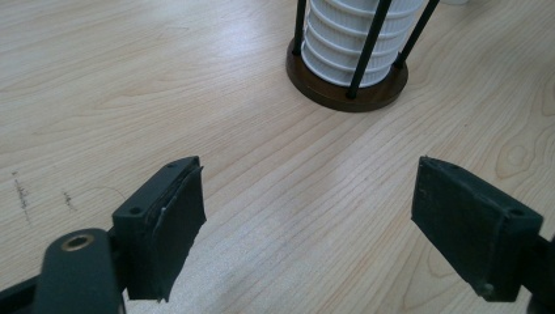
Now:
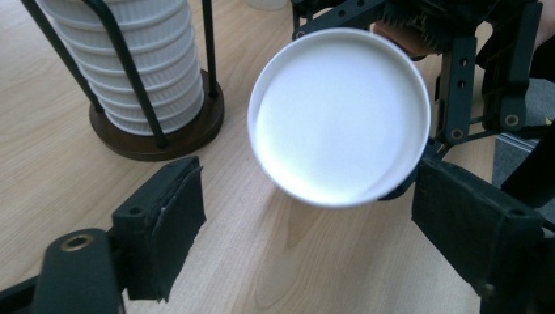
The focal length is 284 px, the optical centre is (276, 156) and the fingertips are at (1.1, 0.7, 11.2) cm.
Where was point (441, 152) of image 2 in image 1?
out of view
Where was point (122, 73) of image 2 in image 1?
[365, 14]
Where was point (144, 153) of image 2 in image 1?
[333, 98]
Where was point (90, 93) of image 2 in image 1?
[300, 22]
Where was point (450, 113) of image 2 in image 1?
out of view
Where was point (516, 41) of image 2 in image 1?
out of view
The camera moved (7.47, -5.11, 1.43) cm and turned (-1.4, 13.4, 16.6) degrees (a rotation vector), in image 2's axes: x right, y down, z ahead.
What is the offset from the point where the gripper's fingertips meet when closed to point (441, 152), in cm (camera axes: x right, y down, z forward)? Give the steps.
Match in image 1: out of view, so can't triangulate
Depth by eye: about 13.3 cm
Right of the camera = (x - centre x) * depth / focal length = (441 - 276) * 13.3 / 284 = 7.7 cm
Down from the camera = (y - centre y) * depth / focal length = (152 - 156) * 13.3 / 284 = -0.2 cm
Offset = (right, down, depth) - fingertips = (7.7, -0.2, 13.3) - (1.1, 0.7, 11.2) = (6.6, -0.9, 2.1) cm
Between the fingers? no
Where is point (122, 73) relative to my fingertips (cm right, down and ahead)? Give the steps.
Match in image 1: (365, 14)
Lens distortion: small
With the camera's turn undone = (365, 14) rotated by (1.4, -13.4, -16.6) degrees = (254, -1)
Shift in x = 254 - 122 = 132 px
Pixels from centre = 254 - 276 = -22 px
Depth = (focal length * move right - pixels from centre * move ahead) / shift = (284 * 7.47 - (-22) * 1.43) / 132 = (2121.48 - (-31.46)) / 132 = 2152.94 / 132 = 16.3 cm
Right of the camera = (x - centre x) * depth / focal length = (122 - 276) * 16.3 / 284 = -8.8 cm
Down from the camera = (y - centre y) * depth / focal length = (73 - 156) * 16.3 / 284 = -4.8 cm
Offset = (right, down, depth) - fingertips = (-8.8, -4.8, 16.3) - (1.1, 0.7, 11.2) = (-9.9, -5.5, 5.1) cm
Between the fingers? no
